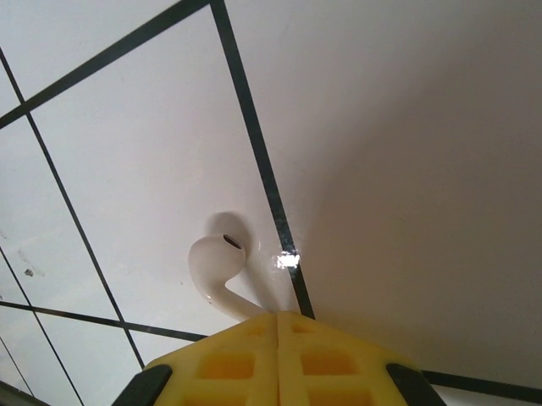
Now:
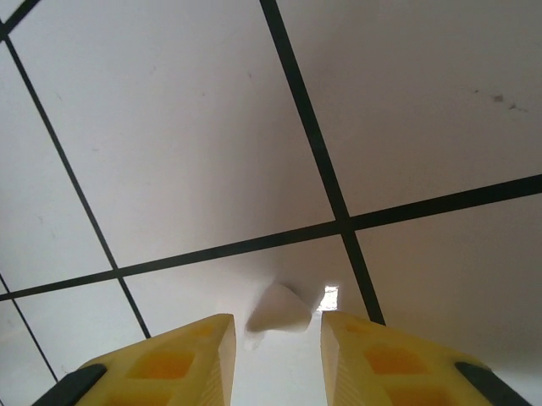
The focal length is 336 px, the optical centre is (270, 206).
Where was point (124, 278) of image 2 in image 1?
[31, 113]
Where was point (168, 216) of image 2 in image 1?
[56, 20]
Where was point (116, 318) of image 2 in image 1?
[32, 165]
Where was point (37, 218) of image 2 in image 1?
out of view
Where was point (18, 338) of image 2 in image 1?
out of view
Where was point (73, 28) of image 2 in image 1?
out of view
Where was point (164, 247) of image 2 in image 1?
[58, 63]
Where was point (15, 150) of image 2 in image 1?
out of view
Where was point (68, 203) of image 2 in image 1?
out of view
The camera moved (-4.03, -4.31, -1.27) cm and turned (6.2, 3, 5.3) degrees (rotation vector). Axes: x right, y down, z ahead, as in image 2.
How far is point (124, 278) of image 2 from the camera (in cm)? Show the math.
Same point in image 1: (31, 113)
Lens distortion: small
Without the rotation = (31, 113) rotated by (-6.2, -3, -5.3) degrees = (3, 172)
Parallax in x = 3 - 124 = -121 px
Pixels from centre = 3 - 270 = -267 px
Depth = (focal length * move right - pixels from centre * move ahead) / parallax = (336 * (-4.03) - (-267) * (-1.27)) / (-121) = (-1354.08 - 339.09) / (-121) = -1693.17 / (-121) = 14.0 cm
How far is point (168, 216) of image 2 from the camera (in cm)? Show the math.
Same point in image 1: (56, 20)
Lens distortion: small
Without the rotation = (56, 20) rotated by (-6.2, -3, -5.3) degrees = (27, 80)
Parallax in x = 27 - 168 = -141 px
Pixels from centre = 27 - 270 = -243 px
Depth = (focal length * move right - pixels from centre * move ahead) / parallax = (336 * (-4.03) - (-243) * (-1.27)) / (-141) = (-1354.08 - 308.61) / (-141) = -1662.69 / (-141) = 11.8 cm
